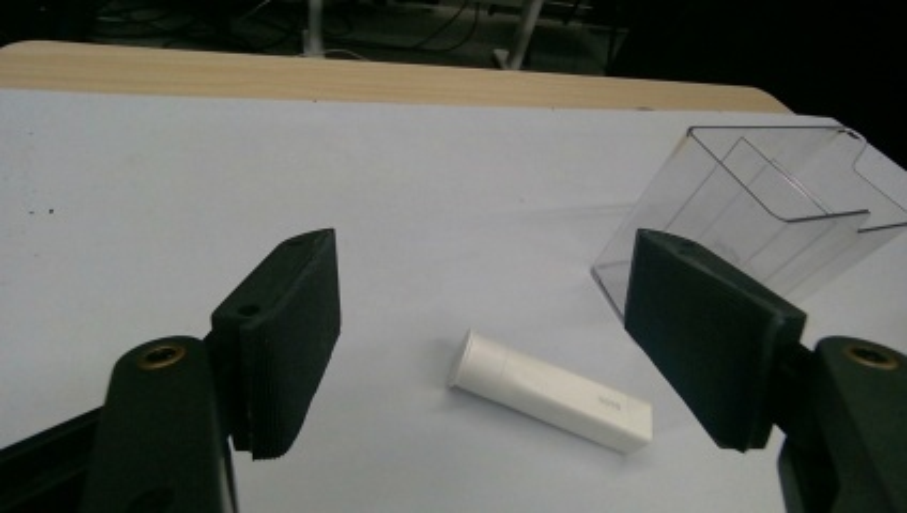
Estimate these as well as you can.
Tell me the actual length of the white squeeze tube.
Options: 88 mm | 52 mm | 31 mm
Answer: 88 mm
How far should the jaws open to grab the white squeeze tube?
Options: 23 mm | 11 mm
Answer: 23 mm
